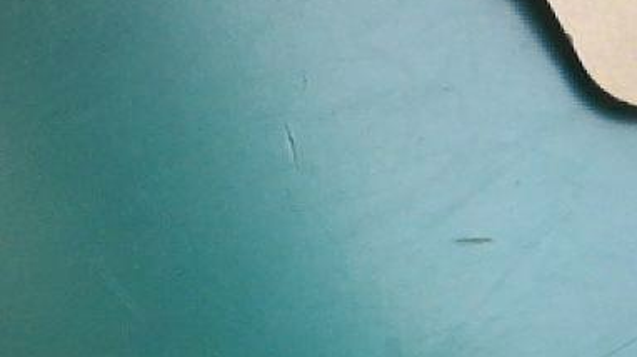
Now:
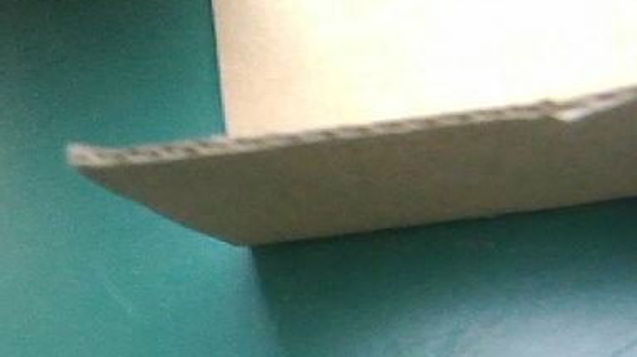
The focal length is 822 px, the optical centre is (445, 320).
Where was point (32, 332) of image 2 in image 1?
[33, 326]
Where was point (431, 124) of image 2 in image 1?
moved
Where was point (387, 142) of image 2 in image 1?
moved
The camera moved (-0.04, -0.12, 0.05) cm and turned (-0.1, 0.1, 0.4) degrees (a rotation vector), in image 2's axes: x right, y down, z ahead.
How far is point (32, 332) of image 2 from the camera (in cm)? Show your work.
Same point in image 1: (33, 326)
Lens distortion: small
With the camera's turn undone = (33, 326) rotated by (0.1, -0.1, -0.4) degrees = (31, 327)
Shift in y = 327 - 332 = -5 px, too small to triangulate
Estimated depth: about 19.5 cm
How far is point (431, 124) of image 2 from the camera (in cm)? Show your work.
Same point in image 1: it moved, so can't triangulate
Estimated depth: about 12.0 cm
